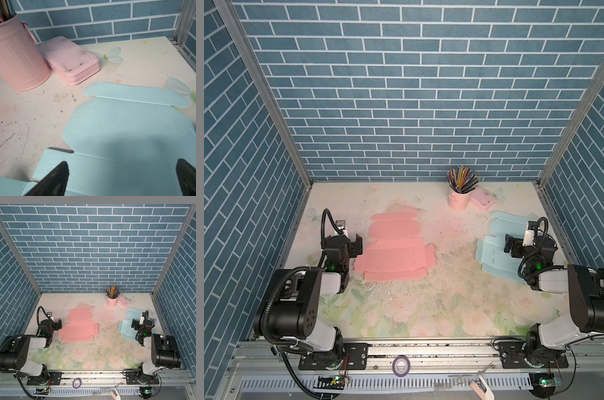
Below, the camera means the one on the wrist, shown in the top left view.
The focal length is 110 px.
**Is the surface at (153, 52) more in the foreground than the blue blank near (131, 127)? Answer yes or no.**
No.

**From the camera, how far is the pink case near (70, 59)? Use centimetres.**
28.5cm.

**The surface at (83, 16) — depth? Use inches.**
14.6in.

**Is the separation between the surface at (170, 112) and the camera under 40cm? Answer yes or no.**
Yes.

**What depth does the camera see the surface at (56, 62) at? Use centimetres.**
28.9cm.

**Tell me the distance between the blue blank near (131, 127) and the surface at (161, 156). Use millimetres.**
58mm.

